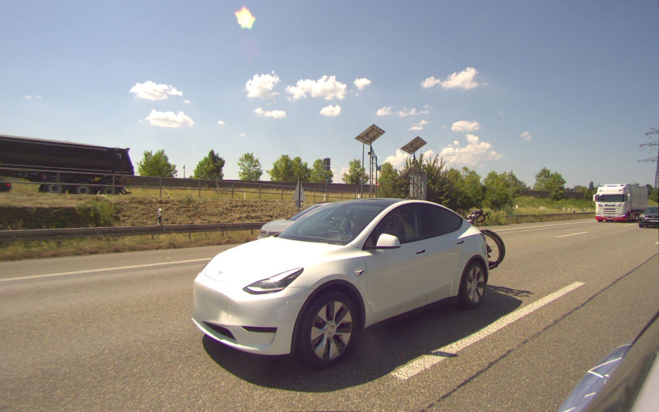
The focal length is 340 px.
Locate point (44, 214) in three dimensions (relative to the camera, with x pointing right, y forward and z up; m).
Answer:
(-10.07, 12.23, -0.44)

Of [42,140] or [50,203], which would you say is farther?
[42,140]

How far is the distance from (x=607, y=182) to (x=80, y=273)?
146 ft

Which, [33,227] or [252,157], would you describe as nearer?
[33,227]

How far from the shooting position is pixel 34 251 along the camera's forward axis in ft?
31.7

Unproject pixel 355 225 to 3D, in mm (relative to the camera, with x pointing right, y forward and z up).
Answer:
(504, 5763, -383)

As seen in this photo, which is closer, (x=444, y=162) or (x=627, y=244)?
(x=627, y=244)

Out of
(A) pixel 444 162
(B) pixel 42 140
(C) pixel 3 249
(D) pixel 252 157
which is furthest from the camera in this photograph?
(D) pixel 252 157

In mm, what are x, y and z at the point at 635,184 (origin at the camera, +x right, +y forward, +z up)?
(32059, 35212, 1717)

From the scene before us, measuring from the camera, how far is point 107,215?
1347cm

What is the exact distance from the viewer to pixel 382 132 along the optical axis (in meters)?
23.7

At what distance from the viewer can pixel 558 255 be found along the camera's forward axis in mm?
10229

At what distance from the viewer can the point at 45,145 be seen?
18.8 meters

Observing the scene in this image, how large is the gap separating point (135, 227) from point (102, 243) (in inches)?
42.2

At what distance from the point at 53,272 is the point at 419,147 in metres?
24.1

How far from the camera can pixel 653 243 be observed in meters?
13.6

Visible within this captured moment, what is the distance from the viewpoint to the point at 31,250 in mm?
9627

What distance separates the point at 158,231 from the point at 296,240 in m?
9.62

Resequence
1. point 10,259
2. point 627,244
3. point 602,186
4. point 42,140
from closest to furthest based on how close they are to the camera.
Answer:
point 10,259 < point 627,244 < point 42,140 < point 602,186

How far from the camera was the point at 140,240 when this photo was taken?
38.1 ft

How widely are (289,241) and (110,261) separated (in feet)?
23.1

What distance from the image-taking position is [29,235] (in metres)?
9.88

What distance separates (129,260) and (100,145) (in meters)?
15.2
